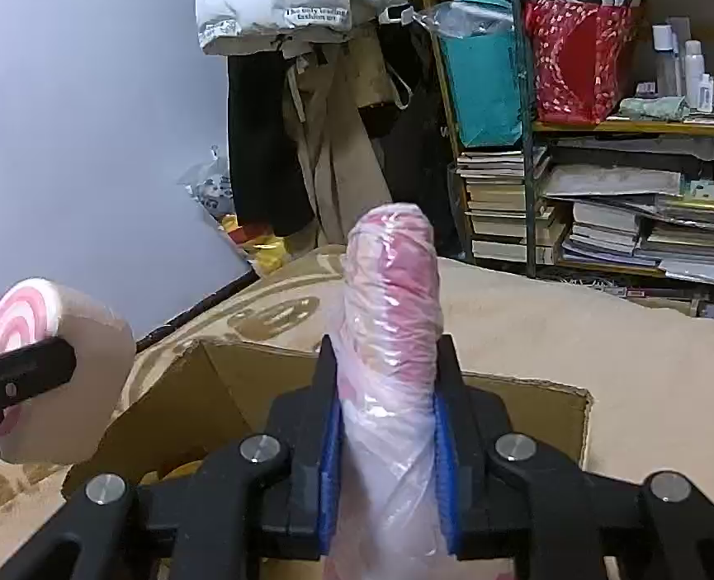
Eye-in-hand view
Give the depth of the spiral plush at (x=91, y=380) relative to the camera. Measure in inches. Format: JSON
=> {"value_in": 7.7}
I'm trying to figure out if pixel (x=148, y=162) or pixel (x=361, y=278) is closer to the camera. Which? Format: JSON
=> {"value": "pixel (x=361, y=278)"}
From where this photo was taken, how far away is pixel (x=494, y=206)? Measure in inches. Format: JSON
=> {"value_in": 43.2}
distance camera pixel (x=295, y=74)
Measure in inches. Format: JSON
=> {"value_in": 41.2}
